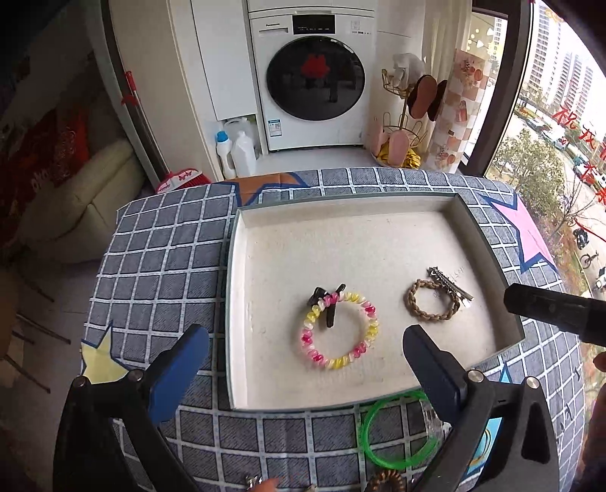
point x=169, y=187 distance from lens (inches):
36
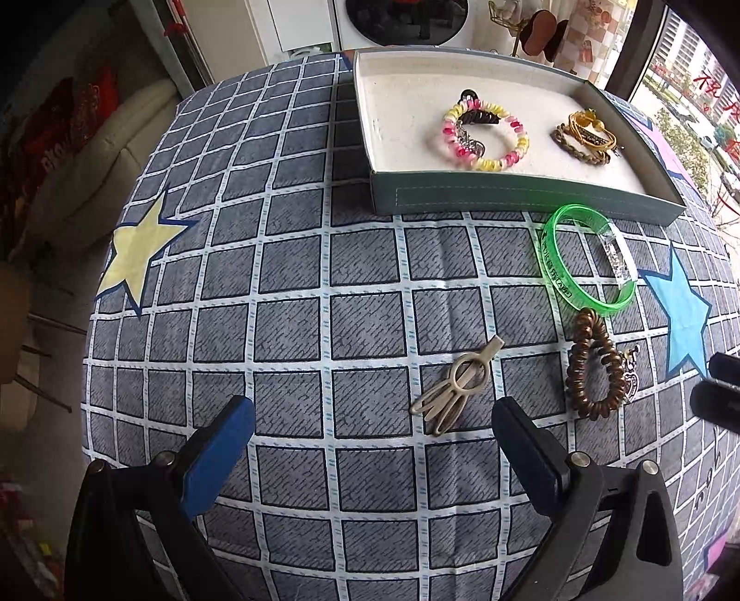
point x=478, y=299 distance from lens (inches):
6
